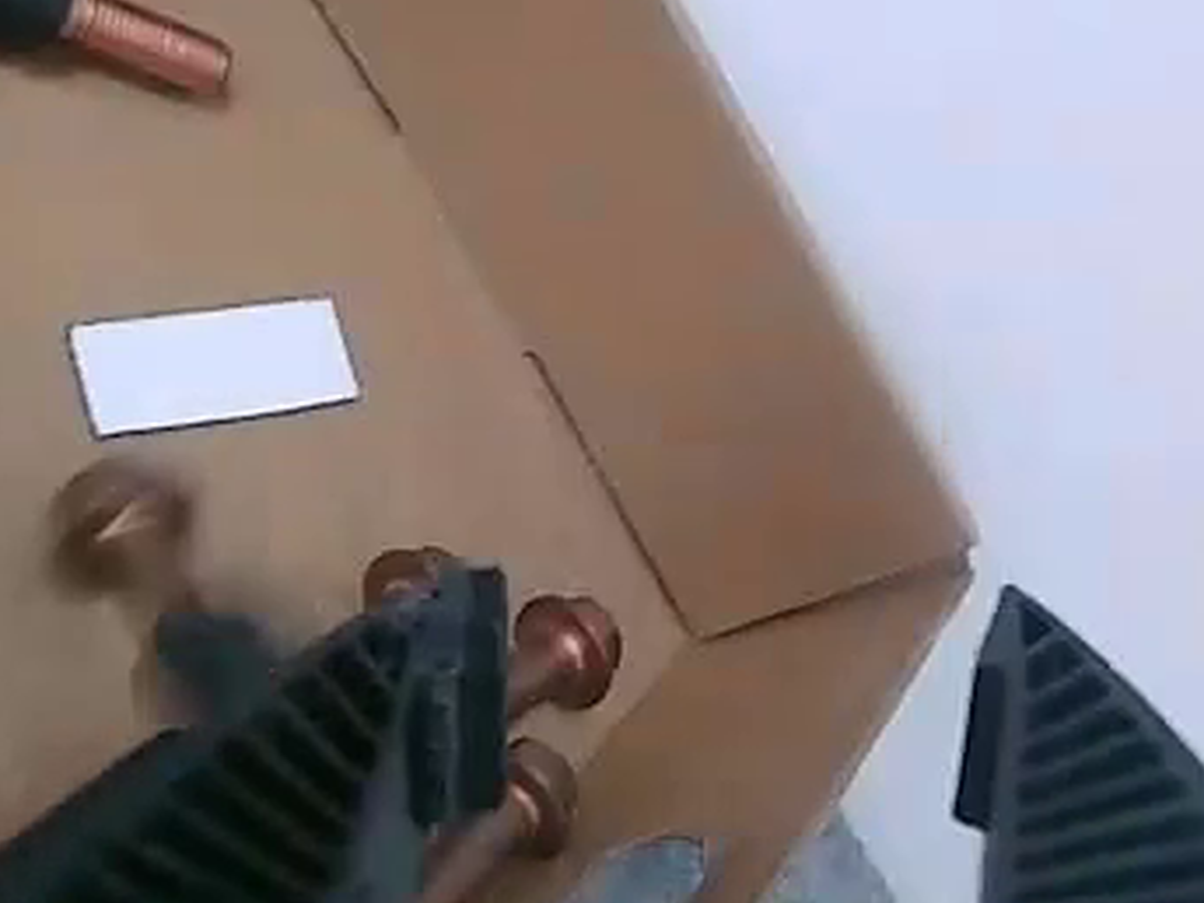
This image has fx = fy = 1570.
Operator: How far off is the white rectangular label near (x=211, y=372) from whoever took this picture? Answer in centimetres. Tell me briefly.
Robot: The camera sees the white rectangular label near (x=211, y=372) at a depth of 25.0 cm.
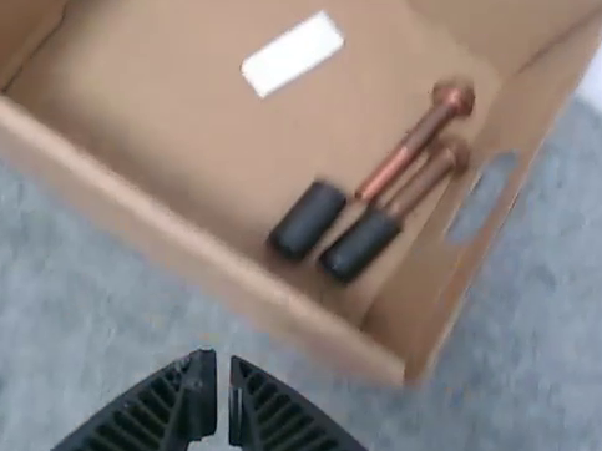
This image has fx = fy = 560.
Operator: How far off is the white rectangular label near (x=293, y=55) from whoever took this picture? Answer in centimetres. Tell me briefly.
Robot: The camera sees the white rectangular label near (x=293, y=55) at a depth of 25.9 cm.
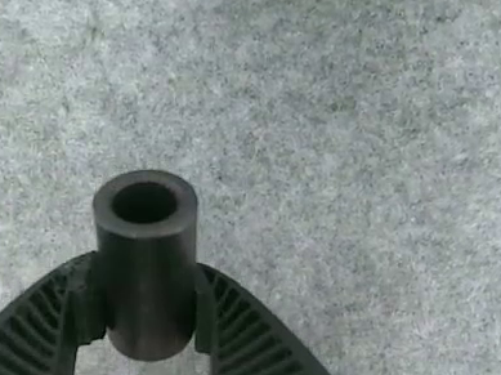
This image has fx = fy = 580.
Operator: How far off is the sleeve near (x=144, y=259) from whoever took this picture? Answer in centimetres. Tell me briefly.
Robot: The camera sees the sleeve near (x=144, y=259) at a depth of 11.2 cm.
